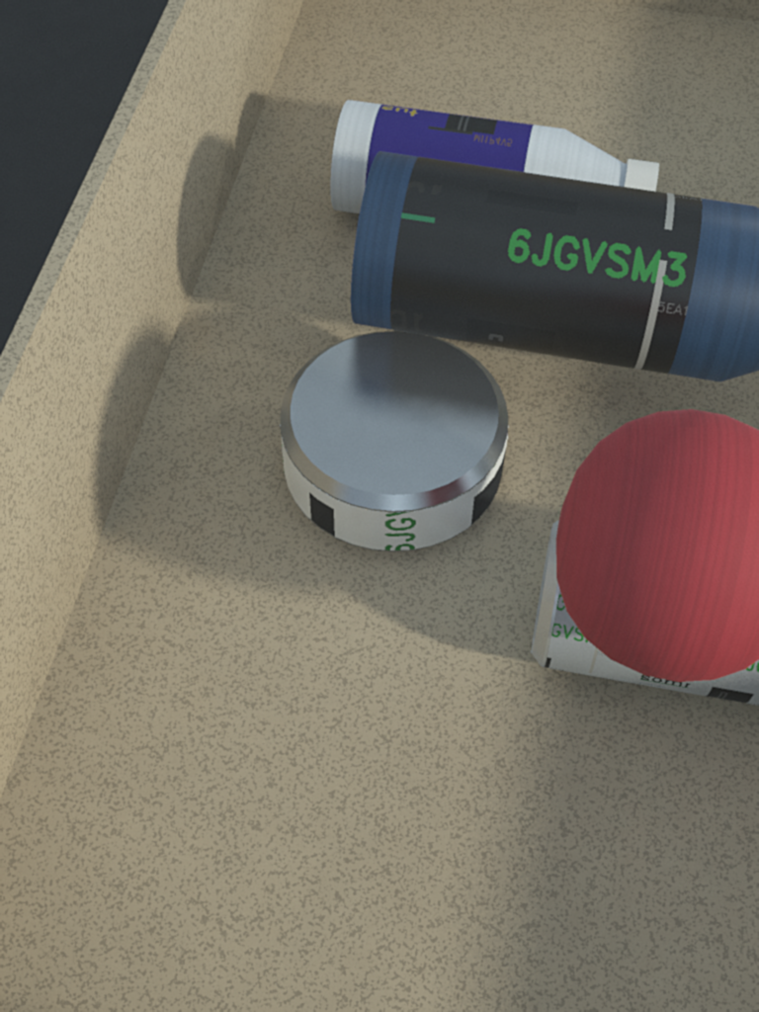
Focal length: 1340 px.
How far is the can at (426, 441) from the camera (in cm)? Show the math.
Physical size ≈ 8.2 cm
Endpoints: (282, 441), (506, 441)
Size in the image = 506 - 282 = 224 px
Distance from the camera = focal length × physical size / size in the image = 1340 × 8.2 / 224 = 49.1 cm
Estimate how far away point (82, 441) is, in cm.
46.7
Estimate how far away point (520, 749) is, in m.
0.456
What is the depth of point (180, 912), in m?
0.423
